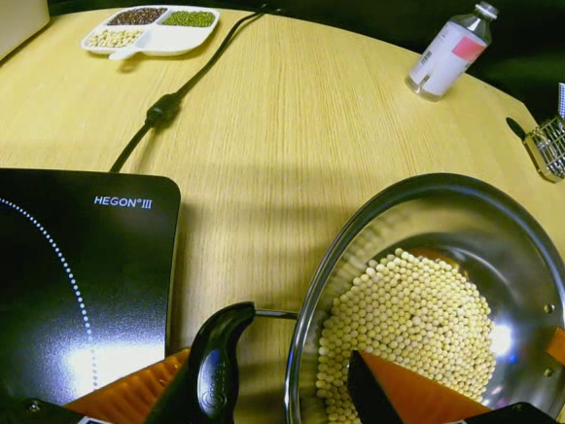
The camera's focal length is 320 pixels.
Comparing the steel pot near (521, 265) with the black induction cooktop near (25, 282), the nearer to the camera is the black induction cooktop.
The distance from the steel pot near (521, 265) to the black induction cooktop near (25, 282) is 35.1 cm.
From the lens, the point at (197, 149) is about 24.3 cm away.
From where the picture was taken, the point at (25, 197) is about 13.5 cm away.
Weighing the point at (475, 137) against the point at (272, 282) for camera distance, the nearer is the point at (272, 282).
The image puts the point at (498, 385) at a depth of 18.1 cm.
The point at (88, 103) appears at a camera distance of 24.2 cm.
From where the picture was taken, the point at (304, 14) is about 42.1 cm away.
